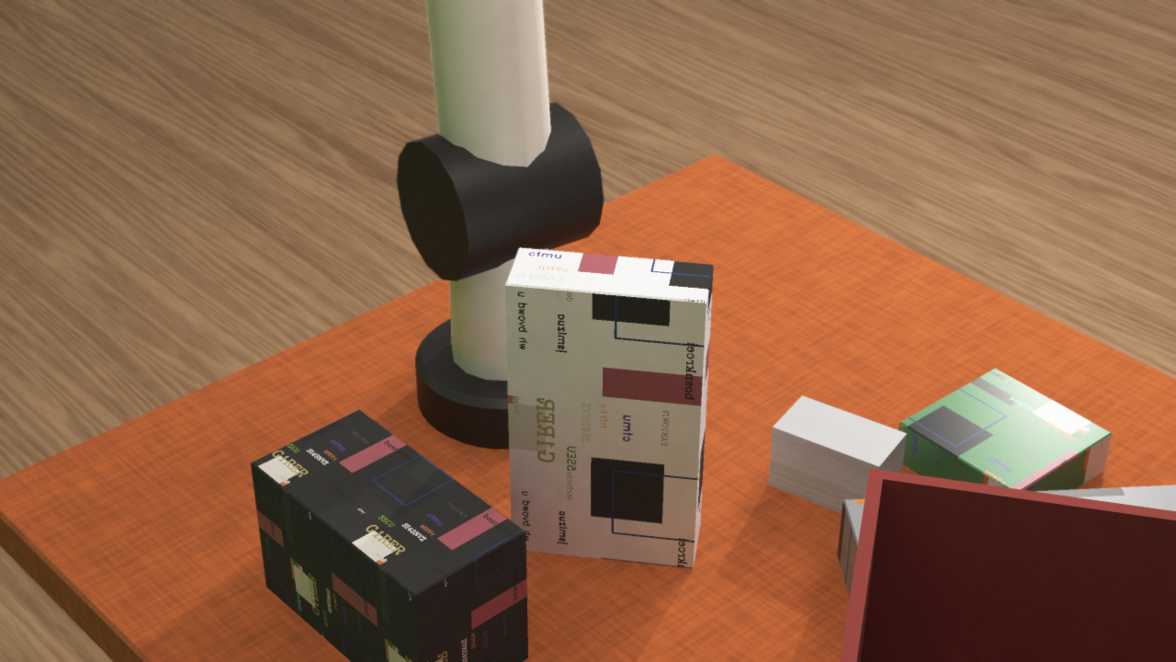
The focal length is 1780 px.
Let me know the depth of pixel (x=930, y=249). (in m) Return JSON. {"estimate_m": 2.895}
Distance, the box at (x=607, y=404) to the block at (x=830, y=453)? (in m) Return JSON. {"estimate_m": 0.142}
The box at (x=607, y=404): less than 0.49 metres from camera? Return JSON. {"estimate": false}
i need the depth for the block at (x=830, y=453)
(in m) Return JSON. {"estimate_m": 0.942}
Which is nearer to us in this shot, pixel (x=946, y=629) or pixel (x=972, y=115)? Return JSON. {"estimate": "pixel (x=946, y=629)"}
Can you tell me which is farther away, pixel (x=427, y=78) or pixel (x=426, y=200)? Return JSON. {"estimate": "pixel (x=427, y=78)"}
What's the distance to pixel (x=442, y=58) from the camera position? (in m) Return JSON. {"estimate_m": 0.907}
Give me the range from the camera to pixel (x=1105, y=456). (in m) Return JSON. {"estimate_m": 0.981}
